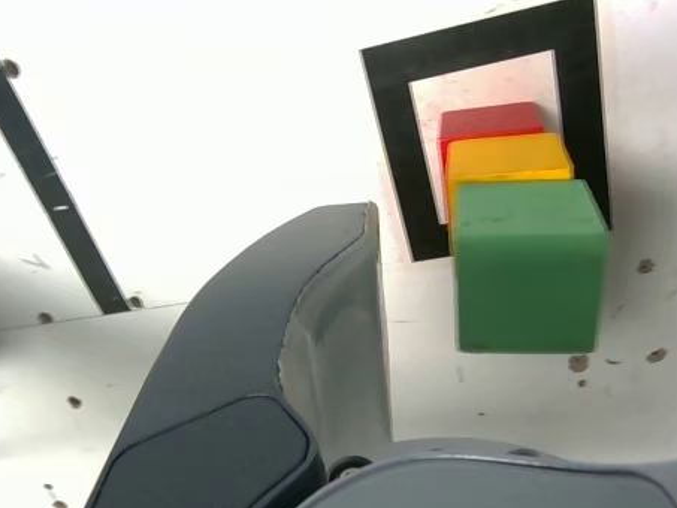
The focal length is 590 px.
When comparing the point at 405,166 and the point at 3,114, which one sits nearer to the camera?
the point at 405,166

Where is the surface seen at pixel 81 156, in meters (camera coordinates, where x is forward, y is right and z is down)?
(0.304, -0.130, -0.050)

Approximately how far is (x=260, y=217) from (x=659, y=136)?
19.0cm

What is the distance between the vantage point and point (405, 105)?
0.26 m

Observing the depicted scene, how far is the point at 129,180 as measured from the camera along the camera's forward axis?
306 millimetres

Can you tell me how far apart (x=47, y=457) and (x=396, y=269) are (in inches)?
12.07

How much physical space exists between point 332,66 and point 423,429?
21.6 centimetres

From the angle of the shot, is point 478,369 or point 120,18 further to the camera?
point 478,369

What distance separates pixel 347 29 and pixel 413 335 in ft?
0.53

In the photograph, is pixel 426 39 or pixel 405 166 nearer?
pixel 426 39

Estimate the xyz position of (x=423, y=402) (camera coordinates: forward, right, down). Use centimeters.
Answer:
(33.9, 5.0, 8.7)

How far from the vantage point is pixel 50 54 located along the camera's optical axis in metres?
0.28

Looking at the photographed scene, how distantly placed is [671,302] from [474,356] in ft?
0.34

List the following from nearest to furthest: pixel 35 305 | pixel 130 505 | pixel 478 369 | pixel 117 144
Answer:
pixel 130 505 < pixel 117 144 < pixel 478 369 < pixel 35 305

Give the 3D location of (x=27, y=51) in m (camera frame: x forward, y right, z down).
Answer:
(0.283, -0.146, -0.095)

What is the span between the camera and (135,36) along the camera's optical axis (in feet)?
0.88

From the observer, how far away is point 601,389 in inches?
12.29

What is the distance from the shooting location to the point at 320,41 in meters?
0.25

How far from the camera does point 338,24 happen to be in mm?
250

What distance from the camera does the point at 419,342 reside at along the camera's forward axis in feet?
1.05

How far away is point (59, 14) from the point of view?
0.27 meters

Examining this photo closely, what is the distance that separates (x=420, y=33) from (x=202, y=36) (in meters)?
0.10

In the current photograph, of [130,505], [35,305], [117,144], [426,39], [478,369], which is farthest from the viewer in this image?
[35,305]
